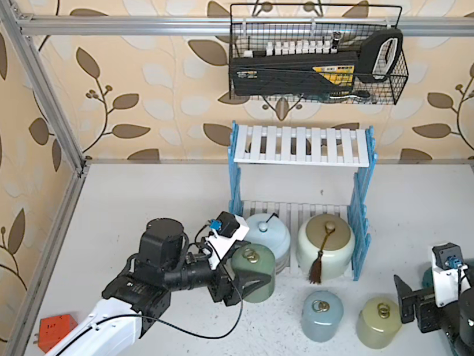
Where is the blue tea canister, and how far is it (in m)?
(322, 311), 0.845 m
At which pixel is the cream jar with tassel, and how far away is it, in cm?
(326, 243), 90.7 cm
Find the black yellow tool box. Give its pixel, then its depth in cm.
(280, 73), 84.3 cm
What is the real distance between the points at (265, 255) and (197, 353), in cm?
28.4
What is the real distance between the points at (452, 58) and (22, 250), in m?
1.113
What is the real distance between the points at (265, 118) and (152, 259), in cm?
62.5
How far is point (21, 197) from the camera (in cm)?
99.2
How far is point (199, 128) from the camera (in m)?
1.179
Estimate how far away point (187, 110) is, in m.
1.124
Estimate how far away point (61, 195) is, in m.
1.217
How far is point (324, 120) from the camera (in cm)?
114.9
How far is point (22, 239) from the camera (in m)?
1.005
